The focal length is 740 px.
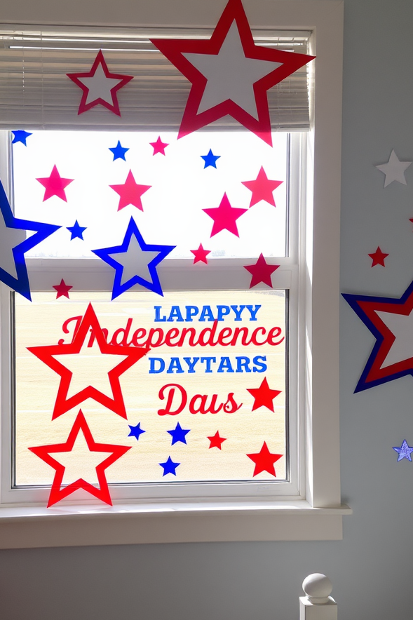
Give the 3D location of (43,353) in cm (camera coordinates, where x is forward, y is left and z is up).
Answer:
(218, 49, -13)

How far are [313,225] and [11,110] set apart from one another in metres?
0.92

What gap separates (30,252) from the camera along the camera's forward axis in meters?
2.17

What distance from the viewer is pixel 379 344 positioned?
221cm

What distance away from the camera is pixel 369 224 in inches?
87.0

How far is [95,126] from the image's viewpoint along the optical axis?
2123 millimetres

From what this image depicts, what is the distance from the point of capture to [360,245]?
7.24 feet

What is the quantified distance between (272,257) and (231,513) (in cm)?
78

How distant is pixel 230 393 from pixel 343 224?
1.98 ft

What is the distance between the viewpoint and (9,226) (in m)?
2.10

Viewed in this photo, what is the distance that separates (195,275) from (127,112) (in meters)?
0.51

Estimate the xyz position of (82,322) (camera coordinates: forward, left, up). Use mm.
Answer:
(2188, 370, -40)

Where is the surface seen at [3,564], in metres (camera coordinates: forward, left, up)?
(2.07, 0.58, -0.73)

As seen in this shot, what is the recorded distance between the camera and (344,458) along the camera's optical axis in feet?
7.19

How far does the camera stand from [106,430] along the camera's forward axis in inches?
86.4

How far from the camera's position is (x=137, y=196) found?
7.23 feet

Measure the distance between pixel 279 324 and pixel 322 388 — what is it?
9.5 inches

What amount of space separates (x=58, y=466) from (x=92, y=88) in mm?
1098
